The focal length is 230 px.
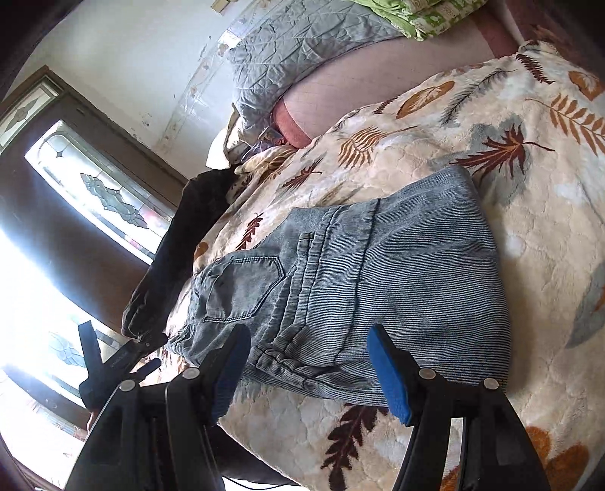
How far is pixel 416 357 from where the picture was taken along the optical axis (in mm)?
117

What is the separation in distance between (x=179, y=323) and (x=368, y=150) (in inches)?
21.02

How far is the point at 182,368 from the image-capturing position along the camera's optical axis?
1.179 ft

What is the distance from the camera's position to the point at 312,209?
300 millimetres

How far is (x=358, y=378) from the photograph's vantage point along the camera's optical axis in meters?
0.139

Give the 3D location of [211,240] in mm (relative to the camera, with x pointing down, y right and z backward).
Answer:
(-74, -278, -636)

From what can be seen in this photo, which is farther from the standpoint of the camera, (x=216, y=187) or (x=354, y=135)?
(x=216, y=187)

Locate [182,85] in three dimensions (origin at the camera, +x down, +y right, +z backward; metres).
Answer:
(-0.923, -0.635, -0.784)

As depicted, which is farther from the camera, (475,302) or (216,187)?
(216,187)

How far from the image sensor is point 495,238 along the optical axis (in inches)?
5.01

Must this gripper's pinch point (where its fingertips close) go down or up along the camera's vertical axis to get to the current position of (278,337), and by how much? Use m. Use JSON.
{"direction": "down", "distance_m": 0.025}

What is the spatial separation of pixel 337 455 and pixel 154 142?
169.6 centimetres

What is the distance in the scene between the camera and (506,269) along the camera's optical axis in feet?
0.367

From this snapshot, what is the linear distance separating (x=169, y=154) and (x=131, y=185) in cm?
33.5

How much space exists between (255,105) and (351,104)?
316mm

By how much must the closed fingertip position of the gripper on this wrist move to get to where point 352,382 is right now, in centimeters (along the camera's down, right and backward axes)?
(4.0, 2.9, -0.8)

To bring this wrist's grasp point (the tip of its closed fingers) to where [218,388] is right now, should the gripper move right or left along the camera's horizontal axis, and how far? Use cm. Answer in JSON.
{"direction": "left", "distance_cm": 3.3}

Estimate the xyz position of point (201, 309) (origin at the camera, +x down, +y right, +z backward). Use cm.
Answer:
(6.5, -15.8, -32.2)

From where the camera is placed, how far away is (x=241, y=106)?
0.622m

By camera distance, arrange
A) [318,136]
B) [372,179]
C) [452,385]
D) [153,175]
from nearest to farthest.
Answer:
[452,385], [372,179], [318,136], [153,175]

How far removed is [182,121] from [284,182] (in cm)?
100.1

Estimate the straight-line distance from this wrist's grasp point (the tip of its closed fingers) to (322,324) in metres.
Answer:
0.056

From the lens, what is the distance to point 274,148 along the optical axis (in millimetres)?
721

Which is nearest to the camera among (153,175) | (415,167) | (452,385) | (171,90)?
(452,385)

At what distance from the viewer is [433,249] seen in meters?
0.142

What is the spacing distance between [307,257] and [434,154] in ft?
0.631

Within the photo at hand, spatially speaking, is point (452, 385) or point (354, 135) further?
point (354, 135)
